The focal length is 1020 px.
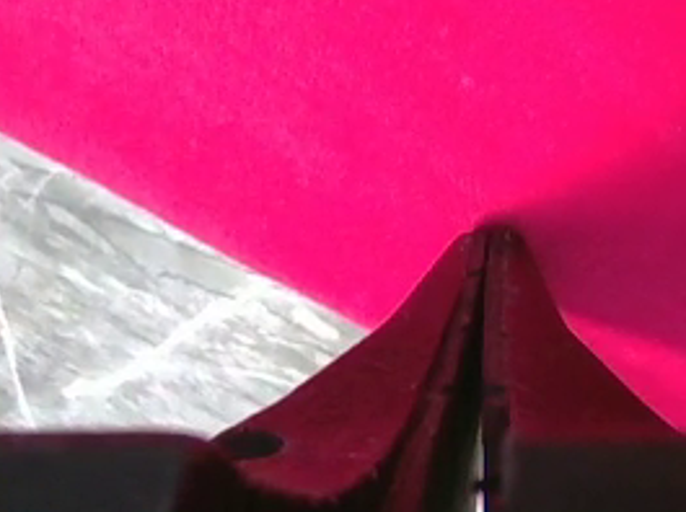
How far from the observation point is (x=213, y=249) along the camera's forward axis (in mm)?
188

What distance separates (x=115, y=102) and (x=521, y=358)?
0.319ft

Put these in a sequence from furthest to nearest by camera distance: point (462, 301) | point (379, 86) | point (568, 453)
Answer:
point (379, 86) → point (462, 301) → point (568, 453)

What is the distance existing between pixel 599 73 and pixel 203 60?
0.206 feet

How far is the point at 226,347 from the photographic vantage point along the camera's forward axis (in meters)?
0.223

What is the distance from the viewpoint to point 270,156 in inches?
6.33

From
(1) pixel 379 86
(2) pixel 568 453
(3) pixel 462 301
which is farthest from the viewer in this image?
(1) pixel 379 86

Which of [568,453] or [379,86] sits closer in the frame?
[568,453]

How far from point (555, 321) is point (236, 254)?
3.41 inches

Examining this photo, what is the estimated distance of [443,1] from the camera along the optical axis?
0.121 m

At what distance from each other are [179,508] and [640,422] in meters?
0.053

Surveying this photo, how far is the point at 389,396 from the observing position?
89 mm

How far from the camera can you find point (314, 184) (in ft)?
0.524

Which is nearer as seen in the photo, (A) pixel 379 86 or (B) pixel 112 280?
(A) pixel 379 86

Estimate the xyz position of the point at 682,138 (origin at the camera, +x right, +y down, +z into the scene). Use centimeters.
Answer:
(4.0, -1.4, 11.6)

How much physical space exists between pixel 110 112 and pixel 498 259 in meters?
0.075

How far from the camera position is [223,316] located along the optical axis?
21.4cm

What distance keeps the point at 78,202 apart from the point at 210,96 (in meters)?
0.063

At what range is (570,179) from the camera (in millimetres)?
130

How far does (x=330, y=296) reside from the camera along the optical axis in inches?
6.95

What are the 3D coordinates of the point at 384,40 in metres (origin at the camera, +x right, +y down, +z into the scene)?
(0.005, -0.028, 0.131)

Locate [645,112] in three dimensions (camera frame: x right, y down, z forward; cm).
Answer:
(3.6, -1.7, 11.6)
